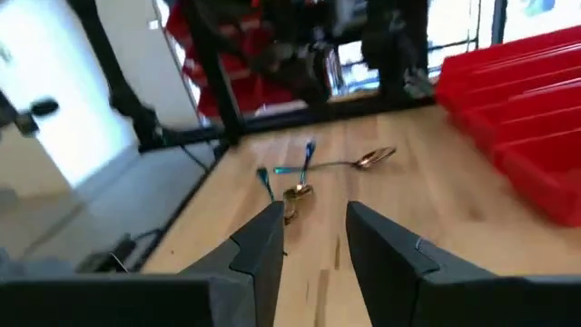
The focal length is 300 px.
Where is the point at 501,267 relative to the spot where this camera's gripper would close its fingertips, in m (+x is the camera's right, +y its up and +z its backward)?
(0.171, -0.070, -0.141)

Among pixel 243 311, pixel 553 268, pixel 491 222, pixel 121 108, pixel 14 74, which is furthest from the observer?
pixel 14 74

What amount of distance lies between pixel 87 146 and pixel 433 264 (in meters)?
3.169

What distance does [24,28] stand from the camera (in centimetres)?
222.3

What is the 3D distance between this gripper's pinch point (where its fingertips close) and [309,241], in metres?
0.238

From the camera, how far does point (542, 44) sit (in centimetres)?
46.7

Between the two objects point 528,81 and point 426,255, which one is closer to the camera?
point 426,255

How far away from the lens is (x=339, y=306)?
257mm

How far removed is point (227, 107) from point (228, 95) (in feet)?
0.087

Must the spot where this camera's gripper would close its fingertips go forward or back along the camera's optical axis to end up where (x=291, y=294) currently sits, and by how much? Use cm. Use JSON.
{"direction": "forward", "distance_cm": 16.9}

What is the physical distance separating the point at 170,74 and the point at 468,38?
109.70 inches

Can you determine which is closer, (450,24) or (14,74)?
(14,74)

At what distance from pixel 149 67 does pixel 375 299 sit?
3176 millimetres

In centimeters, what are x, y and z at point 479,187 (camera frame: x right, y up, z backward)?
(22.3, -2.7, -34.4)

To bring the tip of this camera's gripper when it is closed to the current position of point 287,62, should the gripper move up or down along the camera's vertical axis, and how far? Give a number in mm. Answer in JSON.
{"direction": "up", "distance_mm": 154}

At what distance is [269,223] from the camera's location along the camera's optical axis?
0.083m

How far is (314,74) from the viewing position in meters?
0.408

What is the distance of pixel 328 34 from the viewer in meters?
0.410

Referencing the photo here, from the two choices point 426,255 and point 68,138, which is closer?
point 426,255

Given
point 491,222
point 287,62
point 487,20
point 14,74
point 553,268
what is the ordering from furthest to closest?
point 487,20 → point 14,74 → point 287,62 → point 491,222 → point 553,268

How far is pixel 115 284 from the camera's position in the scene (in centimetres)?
3.4

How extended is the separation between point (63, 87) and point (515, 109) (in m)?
3.094

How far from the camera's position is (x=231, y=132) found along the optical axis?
67.6 cm

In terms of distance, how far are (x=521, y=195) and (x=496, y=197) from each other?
0.95 inches

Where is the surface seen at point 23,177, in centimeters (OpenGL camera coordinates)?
(-230.6, -11.5, -250.5)

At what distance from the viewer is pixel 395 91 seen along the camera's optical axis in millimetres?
592

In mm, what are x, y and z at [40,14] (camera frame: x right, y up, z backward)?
(-1991, 1192, -2316)
